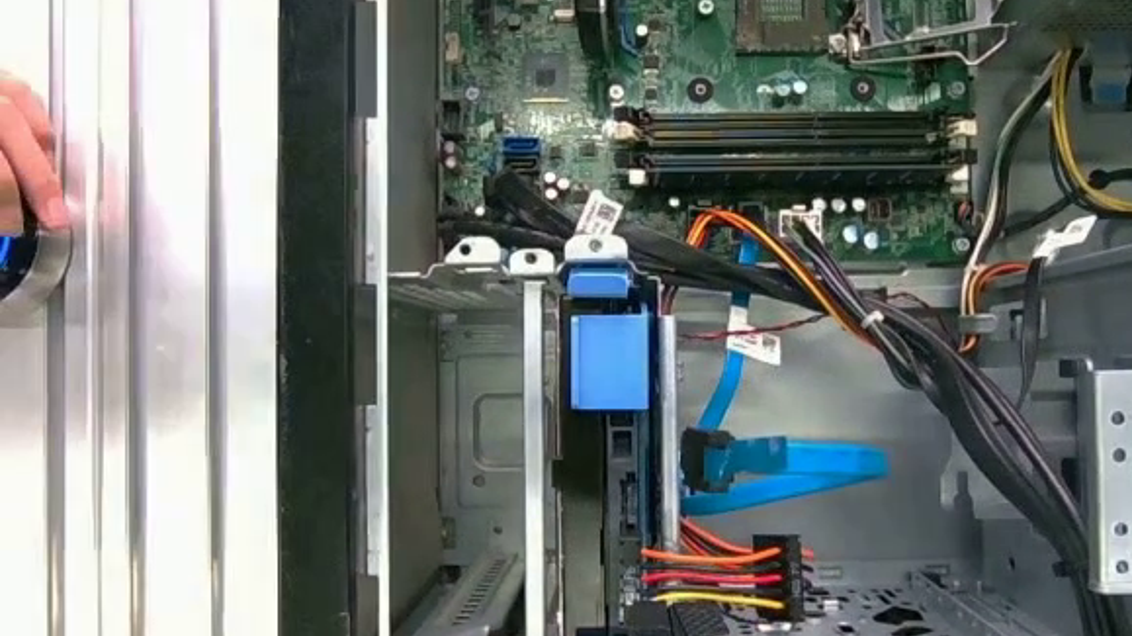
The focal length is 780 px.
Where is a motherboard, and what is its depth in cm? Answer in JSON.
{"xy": [653, 51], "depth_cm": 36.0}
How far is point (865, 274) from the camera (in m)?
0.363
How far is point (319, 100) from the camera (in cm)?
20.0
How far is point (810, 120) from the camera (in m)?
0.351
